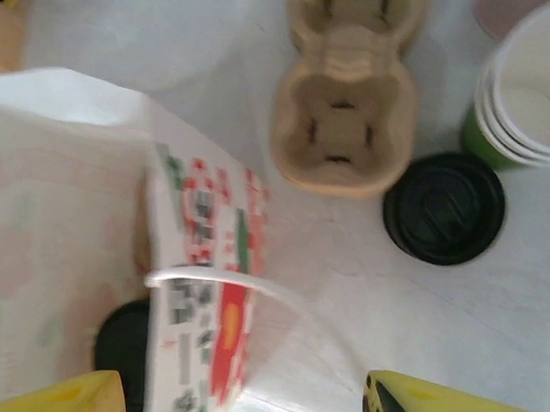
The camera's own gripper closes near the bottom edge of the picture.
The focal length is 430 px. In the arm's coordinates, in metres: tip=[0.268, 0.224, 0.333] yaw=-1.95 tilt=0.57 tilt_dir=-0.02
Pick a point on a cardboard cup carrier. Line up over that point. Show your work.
Cardboard cup carrier: at (347, 101)
Going straight down, the gripper lands at: (316, 293)
Offset right in the image ≈ 0.033 m
Offset up in the image ≈ 0.164 m
Image right, in the arm's axes = (cos(yaw), sin(yaw)) = (cos(-1.95), sin(-1.95)) = (-0.370, -0.929)
Image up, in the arm's axes = (-sin(yaw), cos(yaw)) = (0.929, -0.370)
Move = offset right * image right + offset up * image up = 0.033 * (-0.370, -0.929) + 0.164 * (0.929, -0.370) = (0.140, -0.091) m
New position = tip + move = (0.268, 0.224) + (0.140, -0.091) = (0.408, 0.133) m
Distance to move = sqrt(0.140^2 + (-0.091)^2) = 0.167 m
Lined up before moving (within 0.02 m)? 0.167 >= 0.02, so no
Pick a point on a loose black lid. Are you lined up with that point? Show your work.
Loose black lid: at (444, 207)
Going straight down, the gripper lands at: (316, 293)
Offset right in the image ≈ 0.108 m
Offset up in the image ≈ 0.074 m
Image right, in the arm's axes = (cos(yaw), sin(yaw)) = (cos(-1.95), sin(-1.95)) = (-0.370, -0.929)
Image up, in the arm's axes = (-sin(yaw), cos(yaw)) = (0.929, -0.370)
Move = offset right * image right + offset up * image up = 0.108 * (-0.370, -0.929) + 0.074 * (0.929, -0.370) = (0.029, -0.128) m
New position = tip + move = (0.268, 0.224) + (0.029, -0.128) = (0.297, 0.096) m
Distance to move = sqrt(0.029^2 + (-0.128)^2) = 0.131 m
Lined up (within 0.02 m)? 0.131 >= 0.02, so no
